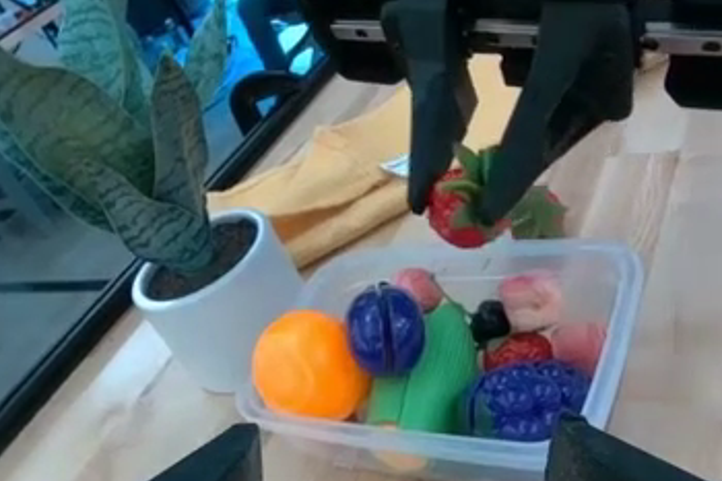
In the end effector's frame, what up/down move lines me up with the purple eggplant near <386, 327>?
3.7 cm down.

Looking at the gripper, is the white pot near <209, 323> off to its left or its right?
Left.

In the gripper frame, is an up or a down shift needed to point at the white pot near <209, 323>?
Down.

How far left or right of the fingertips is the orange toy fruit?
2.3 cm to the left.

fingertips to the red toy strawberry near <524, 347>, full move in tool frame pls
7.3 cm to the right, 5.3 cm down, 18.3 cm forward.

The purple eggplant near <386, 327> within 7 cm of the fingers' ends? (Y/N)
N.

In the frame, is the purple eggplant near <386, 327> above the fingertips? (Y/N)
Y.

